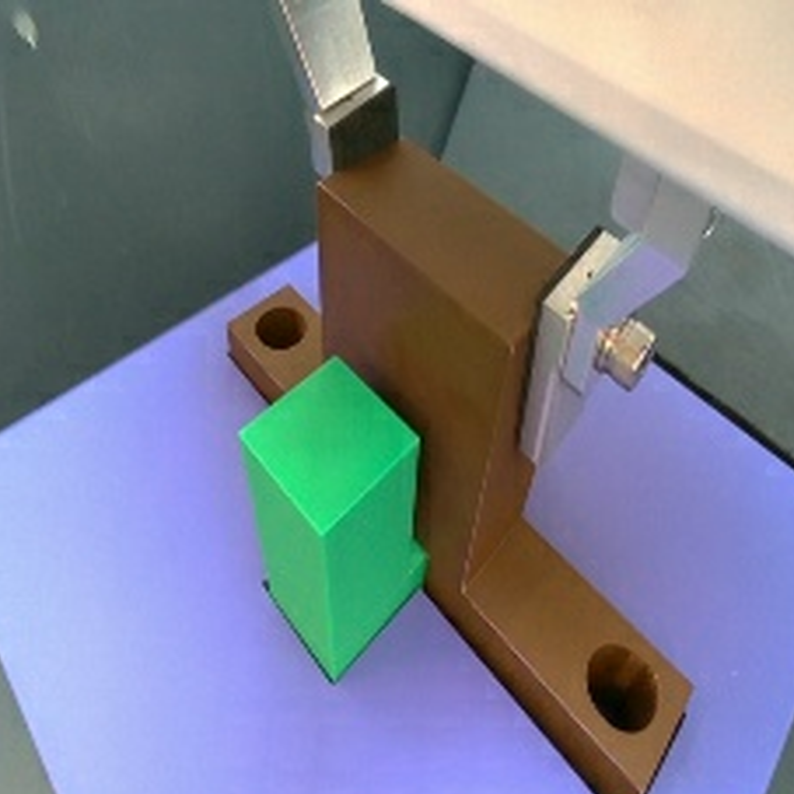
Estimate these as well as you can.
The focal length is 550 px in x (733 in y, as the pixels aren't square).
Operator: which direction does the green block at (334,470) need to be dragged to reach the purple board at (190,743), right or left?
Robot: Left
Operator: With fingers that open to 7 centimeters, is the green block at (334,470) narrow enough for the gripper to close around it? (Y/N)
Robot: Y
